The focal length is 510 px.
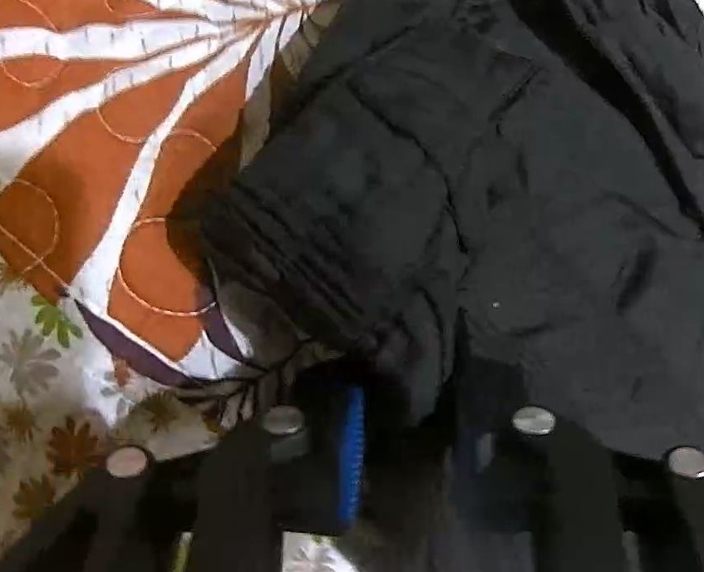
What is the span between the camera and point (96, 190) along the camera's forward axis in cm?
10.1

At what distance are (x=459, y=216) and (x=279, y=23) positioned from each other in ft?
0.235

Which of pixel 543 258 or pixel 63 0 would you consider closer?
pixel 63 0

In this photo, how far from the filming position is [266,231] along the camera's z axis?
3.90 inches

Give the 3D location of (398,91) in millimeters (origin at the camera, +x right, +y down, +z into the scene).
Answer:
(10, -43, 107)

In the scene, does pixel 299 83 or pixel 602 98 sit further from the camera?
pixel 602 98

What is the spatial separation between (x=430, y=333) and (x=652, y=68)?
183mm

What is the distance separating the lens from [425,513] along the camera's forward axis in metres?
0.122

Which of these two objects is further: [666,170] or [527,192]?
[666,170]

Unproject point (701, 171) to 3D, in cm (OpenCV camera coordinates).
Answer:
(17.3, -5.1, 20.6)

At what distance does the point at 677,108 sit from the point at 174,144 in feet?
0.735

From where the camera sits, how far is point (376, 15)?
0.423 feet

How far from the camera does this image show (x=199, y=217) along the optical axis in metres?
0.113

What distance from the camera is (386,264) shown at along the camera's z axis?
10.4cm

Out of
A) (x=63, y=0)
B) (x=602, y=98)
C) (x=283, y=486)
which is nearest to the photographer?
(x=283, y=486)

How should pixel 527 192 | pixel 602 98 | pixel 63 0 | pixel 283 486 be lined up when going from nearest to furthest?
pixel 283 486, pixel 63 0, pixel 527 192, pixel 602 98

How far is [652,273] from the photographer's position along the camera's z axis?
0.580ft

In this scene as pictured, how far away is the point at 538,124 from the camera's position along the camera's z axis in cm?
15.6

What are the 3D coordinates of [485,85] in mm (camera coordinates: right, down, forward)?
(35, -53, 124)

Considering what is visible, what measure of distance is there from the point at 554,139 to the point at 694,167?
106 millimetres

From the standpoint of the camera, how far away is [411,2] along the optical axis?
13.5 cm

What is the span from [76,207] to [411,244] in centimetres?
7.3

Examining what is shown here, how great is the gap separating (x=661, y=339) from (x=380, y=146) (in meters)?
0.144
